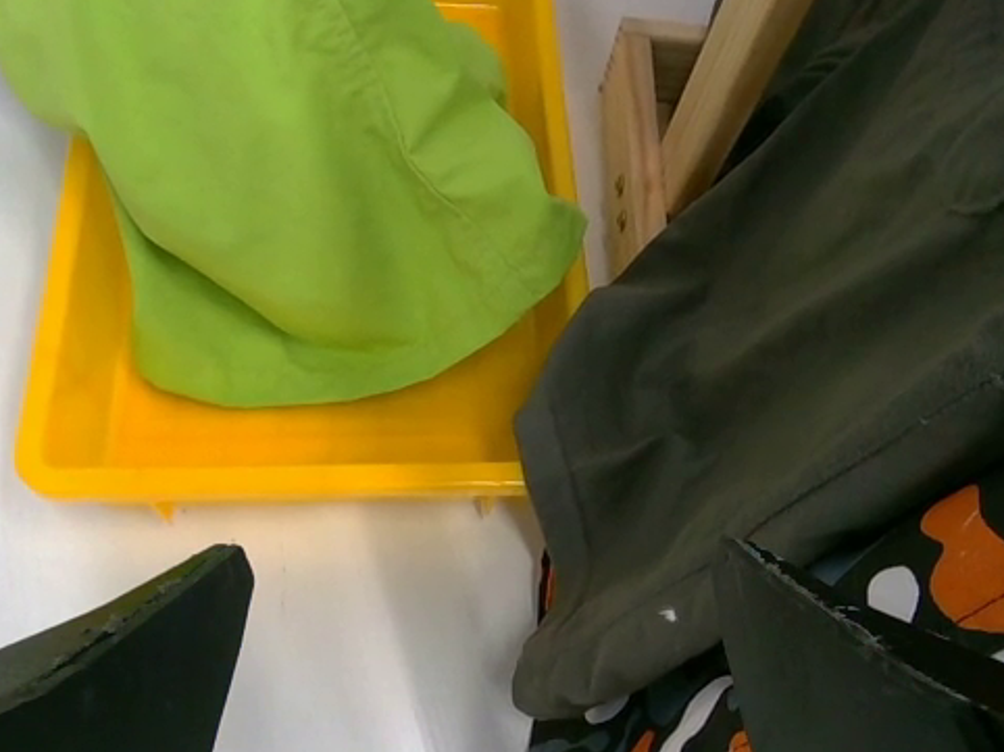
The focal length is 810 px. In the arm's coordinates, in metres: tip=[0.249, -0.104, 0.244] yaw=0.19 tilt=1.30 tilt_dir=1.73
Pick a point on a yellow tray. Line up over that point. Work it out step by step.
Yellow tray: pixel (103, 438)
Where the gripper would land: (423, 710)
Error right in the image ≈ -0.154 m
Error up in the image ≈ 0.121 m
Image right, in the arm's axes = (cos(yaw), sin(yaw)) = (cos(0.19), sin(0.19)) = (0.982, 0.189)
Image up, in the arm's axes = (-sin(yaw), cos(yaw)) = (-0.189, 0.982)
Move = error right × image right + error up × image up = -0.154 × (0.982, 0.189) + 0.121 × (-0.189, 0.982) = (-0.174, 0.090) m
Goal = tip + move = (0.249, -0.104) + (-0.174, 0.090) = (0.075, -0.014) m
Length of the move = √((-0.174)² + 0.090²) = 0.196 m
Lined up to begin with (within 0.02 m)? 0.196 ≥ 0.02, so no
